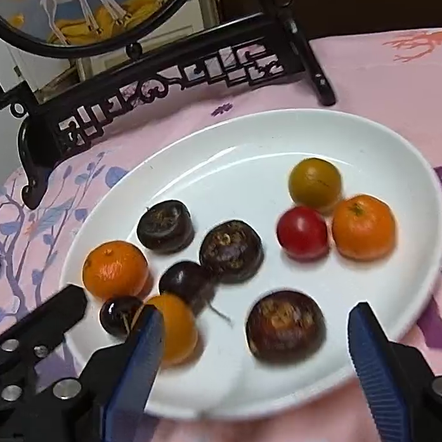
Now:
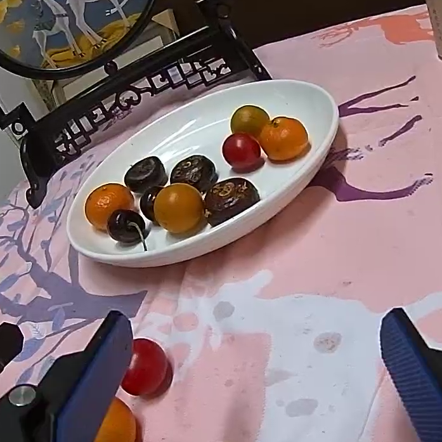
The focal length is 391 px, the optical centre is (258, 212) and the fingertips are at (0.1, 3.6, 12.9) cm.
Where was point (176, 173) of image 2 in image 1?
[209, 249]
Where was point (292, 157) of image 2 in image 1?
[372, 257]
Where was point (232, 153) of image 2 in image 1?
[290, 237]
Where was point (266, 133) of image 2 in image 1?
[342, 220]
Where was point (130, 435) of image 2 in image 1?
out of view
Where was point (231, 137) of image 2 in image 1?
[290, 213]
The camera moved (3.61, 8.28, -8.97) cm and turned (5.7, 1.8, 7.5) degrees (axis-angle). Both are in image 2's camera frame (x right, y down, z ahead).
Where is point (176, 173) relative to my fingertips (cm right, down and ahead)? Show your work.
In image 1: (209, 249)
Lens distortion: small
With the camera's turn undone = (209, 249) rotated by (-5.7, -1.8, -7.5) degrees = (204, 296)
Shift in y = 296 − 173 = 123 px
Pixels from centre = 296 − 212 = 84 px
Depth = (focal length × move down − pixels from centre × move ahead) ÷ shift = (391 × 8.28 − 84 × (-8.97)) ÷ 123 = (3237.48 − (-753.48)) ÷ 123 = 3990.96 ÷ 123 = 32.4 cm
Right of the camera ≈ -7.0 cm
Down from the camera ≈ -3.3 cm
From the fingertips = (right, down, depth) − fingertips = (-7.0, -3.3, 32.4) − (0.1, 3.6, 12.9) = (-7.1, -6.9, 19.5) cm
Would closing now pinch that exact spot? no
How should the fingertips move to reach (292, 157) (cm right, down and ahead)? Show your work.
In image 1: (372, 257)
Lens distortion: small
With the camera's turn undone = (372, 257) rotated by (-5.7, -1.8, -7.5) degrees = (368, 282)
Shift in y = 282 − 157 = 125 px
Pixels from centre = 282 − 212 = 70 px
Depth = (focal length × move down − pixels from centre × move ahead) ÷ shift = (391 × 8.28 − 70 × (-8.97)) ÷ 125 = (3237.48 − (-627.9)) ÷ 125 = 3865.38 ÷ 125 = 30.9 cm
Right of the camera = (x − centre x) × depth ÷ focal length = (292 − 258) × 30.9 ÷ 391 = 2.7 cm
Down from the camera = (y − centre y) × depth ÷ focal length = (157 − 212) × 30.9 ÷ 391 = -4.3 cm
From the fingertips = (right, down, depth) − fingertips = (2.7, -4.3, 30.9) − (0.1, 3.6, 12.9) = (2.6, -7.9, 18.0) cm
Would closing now pinch that exact spot? no
